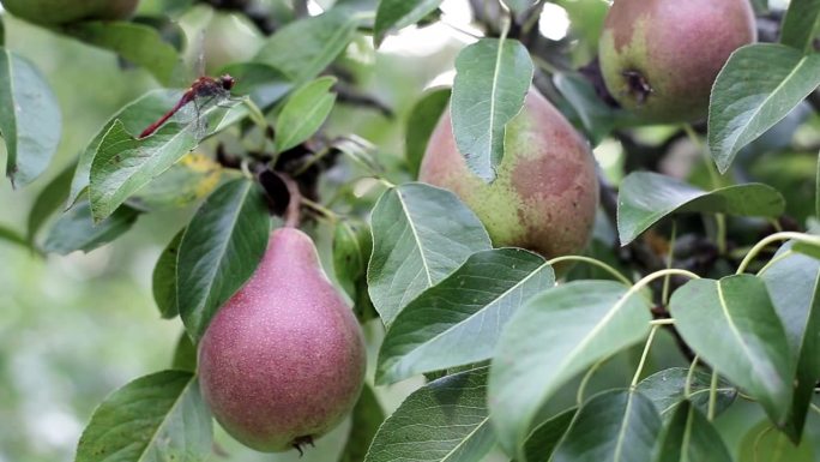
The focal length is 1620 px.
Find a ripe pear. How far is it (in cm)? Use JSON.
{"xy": [283, 351], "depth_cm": 61.4}
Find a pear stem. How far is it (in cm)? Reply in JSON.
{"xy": [293, 203], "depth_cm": 69.0}
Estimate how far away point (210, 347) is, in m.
0.630
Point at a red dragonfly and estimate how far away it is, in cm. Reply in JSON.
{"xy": [193, 94], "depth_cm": 63.9}
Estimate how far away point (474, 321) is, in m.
0.566
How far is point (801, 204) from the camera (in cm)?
88.7
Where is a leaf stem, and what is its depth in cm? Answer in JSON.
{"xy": [592, 263], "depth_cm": 63.8}
